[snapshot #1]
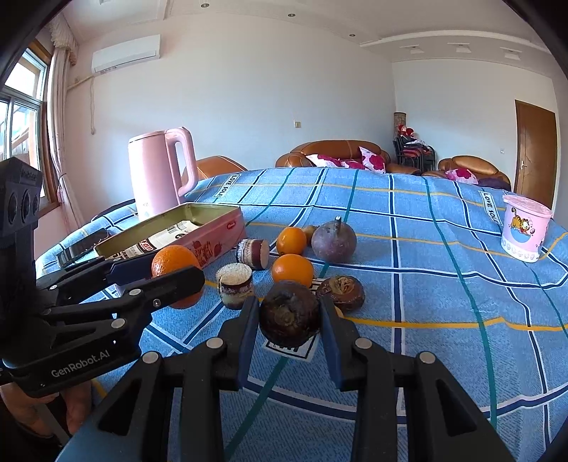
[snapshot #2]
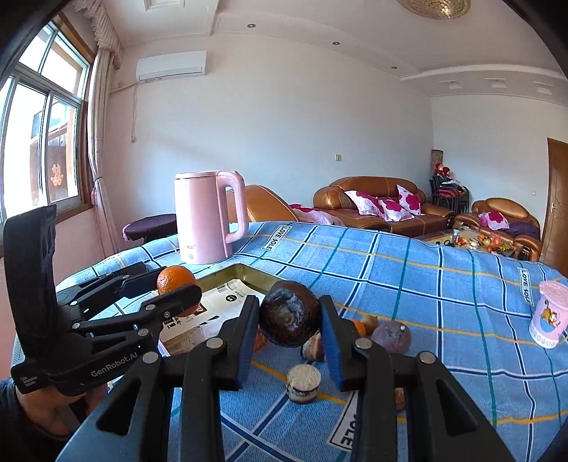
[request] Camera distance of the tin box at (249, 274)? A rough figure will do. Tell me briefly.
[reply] I'd say 39 centimetres.
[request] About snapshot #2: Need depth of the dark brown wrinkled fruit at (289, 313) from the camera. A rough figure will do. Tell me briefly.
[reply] About 11 centimetres from the camera.
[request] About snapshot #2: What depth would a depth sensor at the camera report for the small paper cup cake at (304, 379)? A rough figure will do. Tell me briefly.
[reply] The small paper cup cake at (304, 379) sits about 18 centimetres away.
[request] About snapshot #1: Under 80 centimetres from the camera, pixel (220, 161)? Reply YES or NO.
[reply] NO.
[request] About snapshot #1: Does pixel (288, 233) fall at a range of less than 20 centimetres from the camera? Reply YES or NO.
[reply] NO.
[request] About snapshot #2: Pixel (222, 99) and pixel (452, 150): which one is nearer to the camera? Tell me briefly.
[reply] Pixel (222, 99), it seems.
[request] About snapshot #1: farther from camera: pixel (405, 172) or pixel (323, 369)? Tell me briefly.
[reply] Pixel (405, 172) is the farther one.
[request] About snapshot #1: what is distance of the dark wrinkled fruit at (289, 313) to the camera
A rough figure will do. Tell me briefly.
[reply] I'd estimate 11 centimetres.
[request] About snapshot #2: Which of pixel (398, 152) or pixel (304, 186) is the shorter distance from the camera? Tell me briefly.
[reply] Pixel (304, 186) is nearer.
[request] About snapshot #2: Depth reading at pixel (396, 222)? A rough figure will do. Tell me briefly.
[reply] About 225 centimetres from the camera.
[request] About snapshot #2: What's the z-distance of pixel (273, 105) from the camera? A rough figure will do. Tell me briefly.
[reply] Looks like 219 centimetres.
